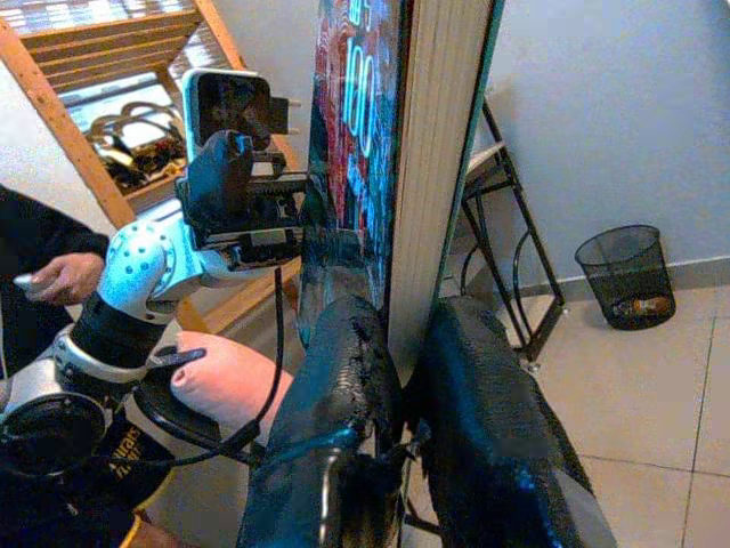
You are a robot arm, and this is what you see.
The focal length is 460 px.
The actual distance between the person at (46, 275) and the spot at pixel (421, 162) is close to 93.0 cm.
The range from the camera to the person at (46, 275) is 80.7 cm.
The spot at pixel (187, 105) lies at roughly 25.2 cm from the camera.
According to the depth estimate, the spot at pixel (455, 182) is 6.8 cm from the camera.
